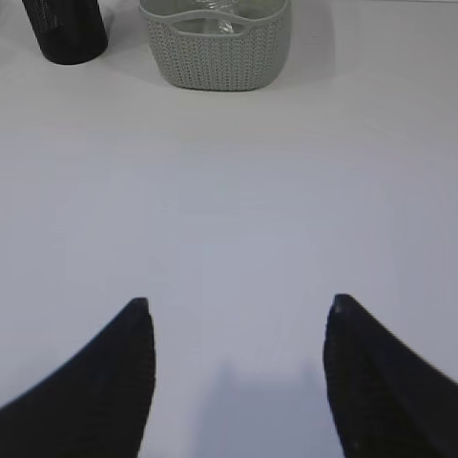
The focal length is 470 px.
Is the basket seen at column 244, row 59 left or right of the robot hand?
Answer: Right
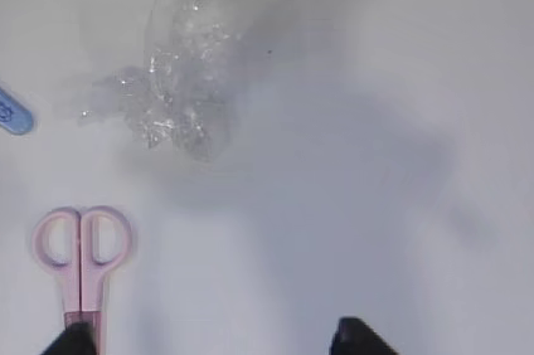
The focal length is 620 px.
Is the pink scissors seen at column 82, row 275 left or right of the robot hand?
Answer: Left
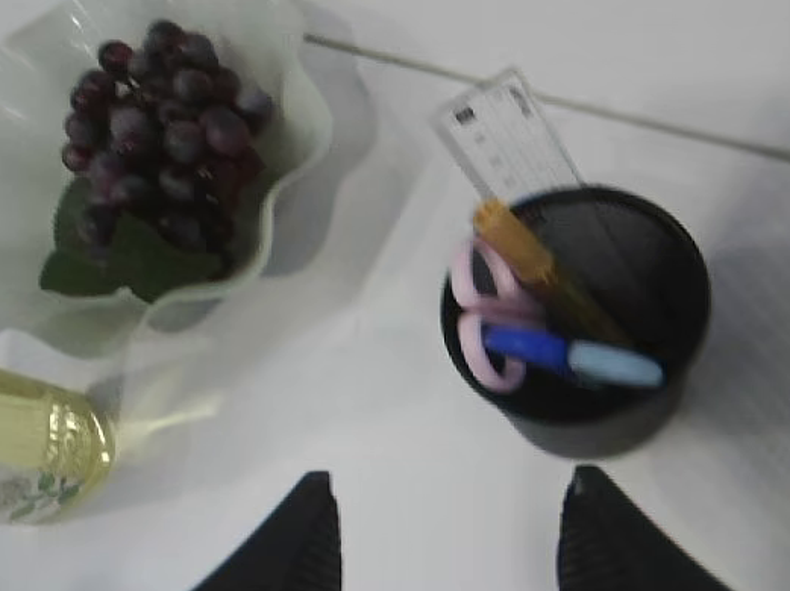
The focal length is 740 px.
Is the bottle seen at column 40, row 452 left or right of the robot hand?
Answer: Left
